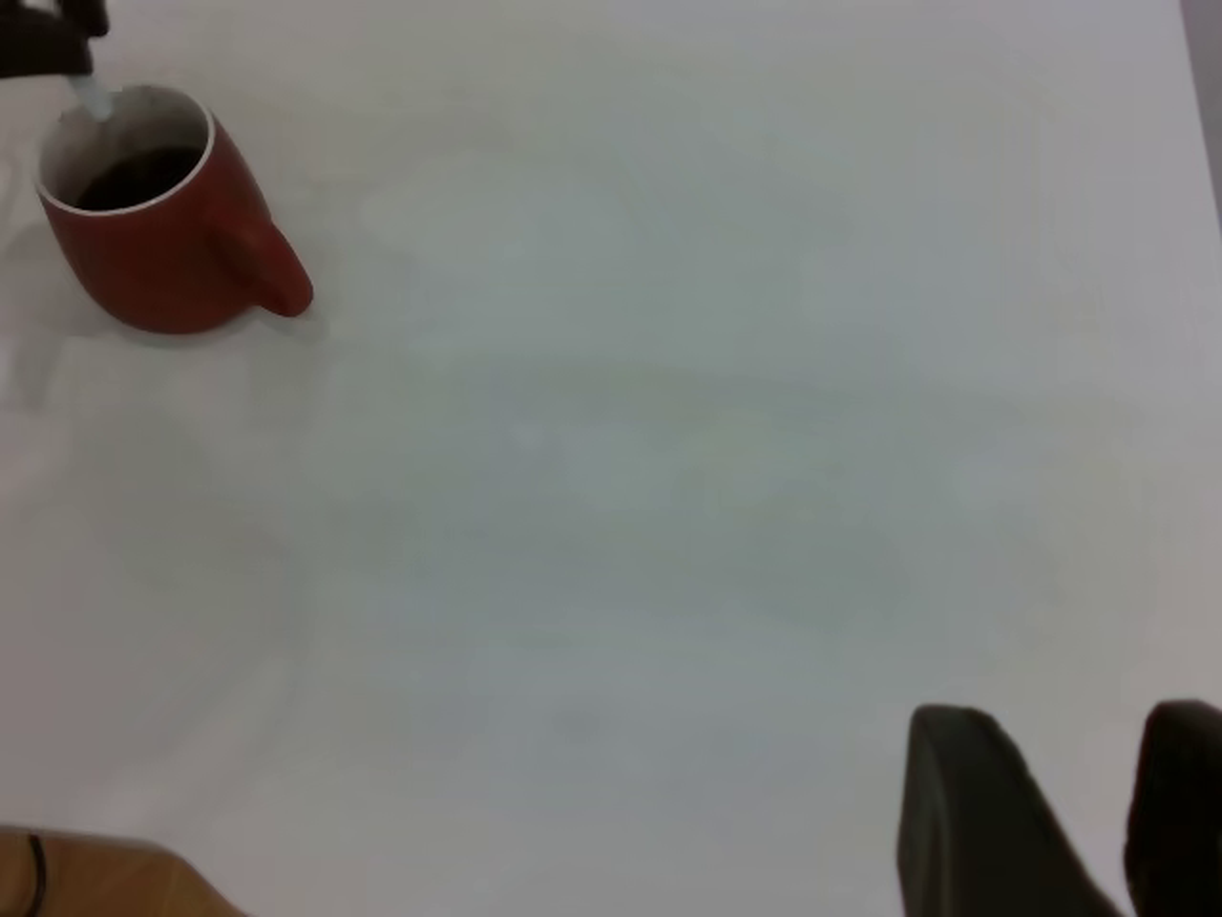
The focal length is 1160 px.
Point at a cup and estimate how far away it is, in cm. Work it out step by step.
Pixel: (165, 251)
Opposite edges: (75, 272), (252, 175)
Span in the image = sqrt((252 - 75)^2 + (272 - 175)^2) = 202 px
Physical span ≈ 9.3 cm
Distance from the camera = focal length * physical span / span in the image = 1160 * 9.3 / 202 = 53.4 cm
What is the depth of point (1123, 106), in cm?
64.4
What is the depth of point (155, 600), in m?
0.511
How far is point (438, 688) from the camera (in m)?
0.490
